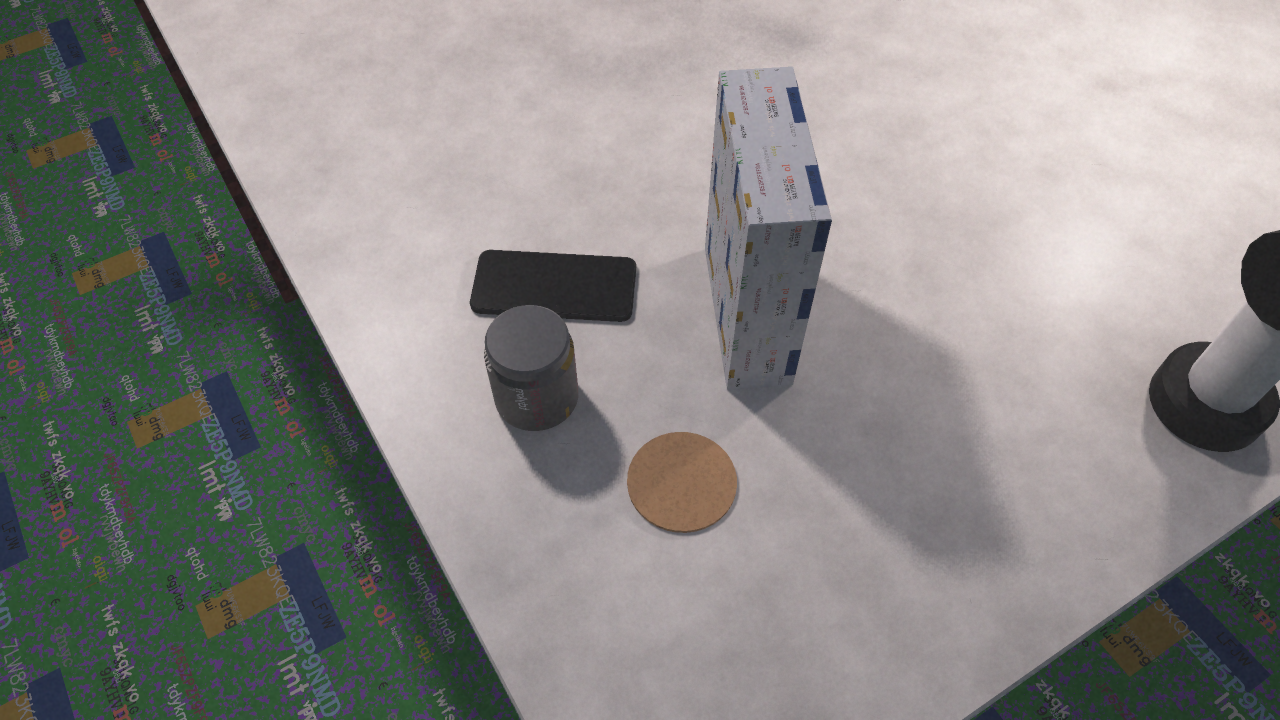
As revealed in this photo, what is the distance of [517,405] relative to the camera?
837 mm

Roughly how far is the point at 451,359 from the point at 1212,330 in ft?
2.344

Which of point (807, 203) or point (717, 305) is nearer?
point (807, 203)

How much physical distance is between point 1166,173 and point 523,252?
0.679m

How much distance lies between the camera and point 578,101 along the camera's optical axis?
1.111 metres

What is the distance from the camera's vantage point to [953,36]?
1.170 m

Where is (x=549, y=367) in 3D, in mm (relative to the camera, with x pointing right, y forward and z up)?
(-73, 803, -6)

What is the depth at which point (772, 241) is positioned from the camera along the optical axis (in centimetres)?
73.1

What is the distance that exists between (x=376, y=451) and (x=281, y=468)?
16.1 cm

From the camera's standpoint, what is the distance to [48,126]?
2.161 meters

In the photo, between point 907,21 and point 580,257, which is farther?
point 907,21

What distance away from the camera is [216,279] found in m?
1.926

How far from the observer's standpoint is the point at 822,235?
0.730 meters

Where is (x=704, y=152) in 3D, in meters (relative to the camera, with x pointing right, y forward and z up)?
(0.069, 1.066, 0.223)

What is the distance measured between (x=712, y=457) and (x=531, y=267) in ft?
0.875

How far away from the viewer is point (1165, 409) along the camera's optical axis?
2.844 feet

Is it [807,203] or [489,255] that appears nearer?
[807,203]
